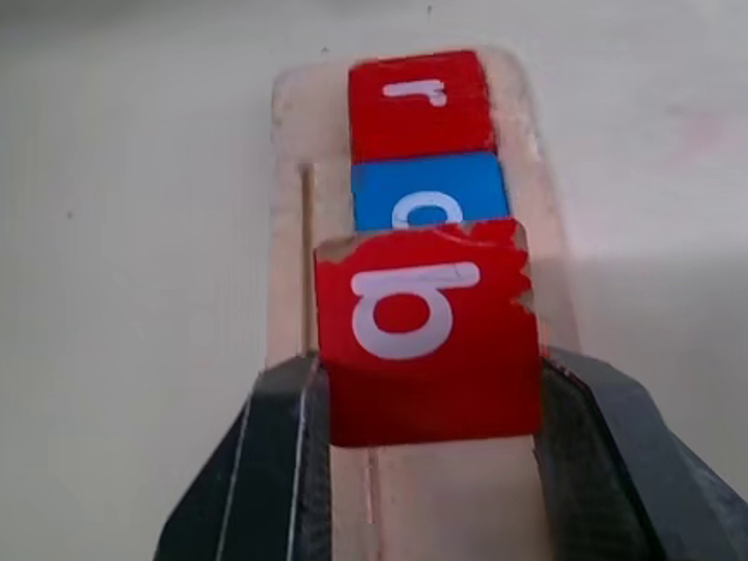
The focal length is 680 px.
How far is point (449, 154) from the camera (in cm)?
12.9
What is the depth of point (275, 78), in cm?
17.4
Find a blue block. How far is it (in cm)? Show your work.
Pixel: (441, 188)
Endpoints: (353, 199), (502, 183)
Apparent size = √((502 − 353)² + (199 − 183)²) = 150 px
Real size ≈ 2.7 cm
Depth = focal length × real size ÷ apparent size = 680 × 2.7 ÷ 150 = 12.2 cm
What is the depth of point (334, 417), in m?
0.095
